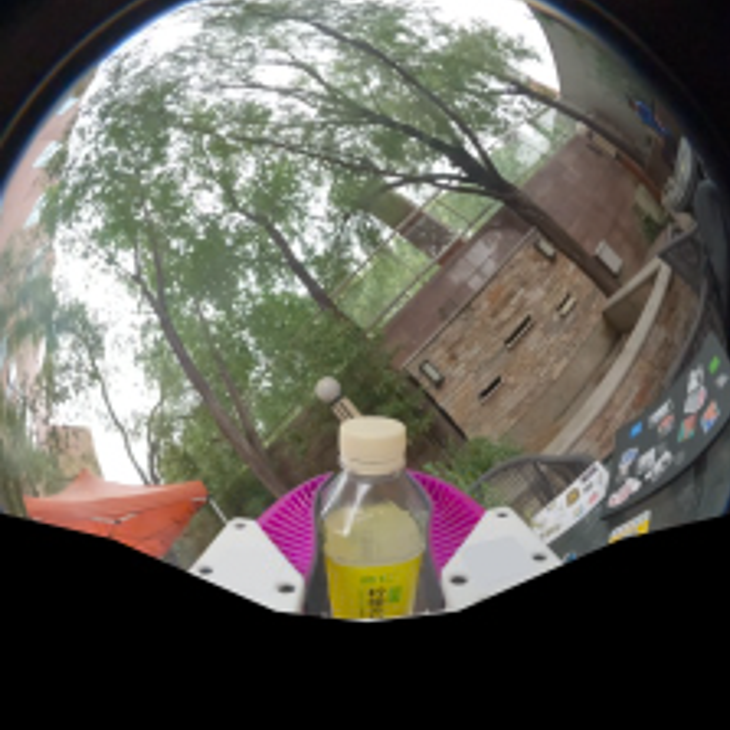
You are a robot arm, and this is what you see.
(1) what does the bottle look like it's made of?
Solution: it looks like it's made of clear plastic.
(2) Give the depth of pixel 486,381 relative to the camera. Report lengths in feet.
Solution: 10.5 ft
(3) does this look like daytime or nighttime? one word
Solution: daytime
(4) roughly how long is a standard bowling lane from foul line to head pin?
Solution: it's 60 feet, or about 18.3 meters.
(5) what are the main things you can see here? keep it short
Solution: a capped bottle, gripper, trees, stone wall, orange canopy, stickers
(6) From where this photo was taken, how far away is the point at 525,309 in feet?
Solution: 10.1 ft
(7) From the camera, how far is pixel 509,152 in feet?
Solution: 10.1 ft
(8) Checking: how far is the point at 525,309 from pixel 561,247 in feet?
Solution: 3.8 ft
